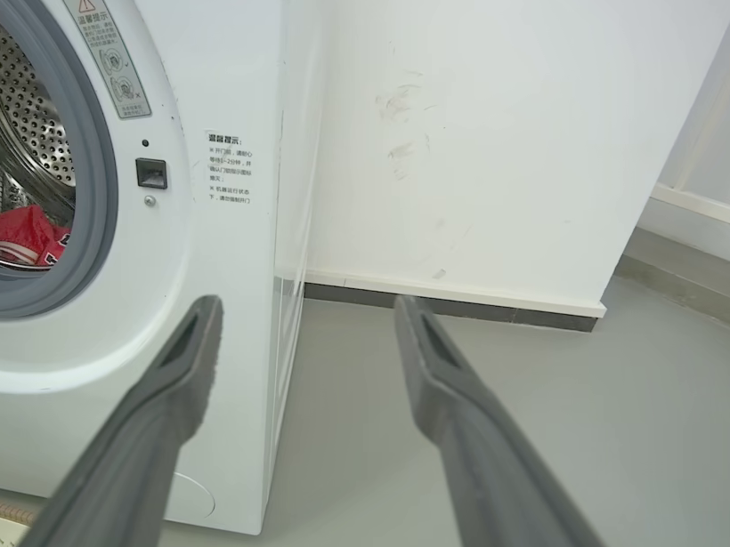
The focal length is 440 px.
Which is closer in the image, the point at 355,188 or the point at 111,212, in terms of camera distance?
the point at 111,212

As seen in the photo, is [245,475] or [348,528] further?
[348,528]

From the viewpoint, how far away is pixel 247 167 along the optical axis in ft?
0.971

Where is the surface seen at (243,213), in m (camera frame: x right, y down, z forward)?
(-0.089, -0.044, 0.312)

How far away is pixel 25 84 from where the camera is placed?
23.93 inches

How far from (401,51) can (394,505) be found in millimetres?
747

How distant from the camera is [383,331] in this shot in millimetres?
991

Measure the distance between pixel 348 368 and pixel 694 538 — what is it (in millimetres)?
580

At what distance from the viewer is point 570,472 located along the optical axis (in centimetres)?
73.4

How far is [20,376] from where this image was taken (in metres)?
0.413

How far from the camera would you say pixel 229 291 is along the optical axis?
1.135 ft

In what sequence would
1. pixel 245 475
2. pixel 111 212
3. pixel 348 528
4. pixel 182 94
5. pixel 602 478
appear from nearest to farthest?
1. pixel 182 94
2. pixel 111 212
3. pixel 245 475
4. pixel 348 528
5. pixel 602 478

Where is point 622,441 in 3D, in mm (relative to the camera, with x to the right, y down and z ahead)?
(444, 293, 816)

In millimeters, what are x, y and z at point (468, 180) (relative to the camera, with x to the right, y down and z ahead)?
(202, -186, 921)

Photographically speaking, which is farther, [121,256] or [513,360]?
[513,360]

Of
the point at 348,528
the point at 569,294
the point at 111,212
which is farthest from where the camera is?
the point at 569,294

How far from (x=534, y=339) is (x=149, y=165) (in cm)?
93.9

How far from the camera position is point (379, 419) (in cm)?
77.2

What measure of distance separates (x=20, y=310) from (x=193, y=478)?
25.9 cm

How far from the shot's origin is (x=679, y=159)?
4.536 feet

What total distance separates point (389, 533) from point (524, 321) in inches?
25.19

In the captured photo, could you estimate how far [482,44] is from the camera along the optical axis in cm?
80.0

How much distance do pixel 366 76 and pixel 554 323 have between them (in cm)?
69.9
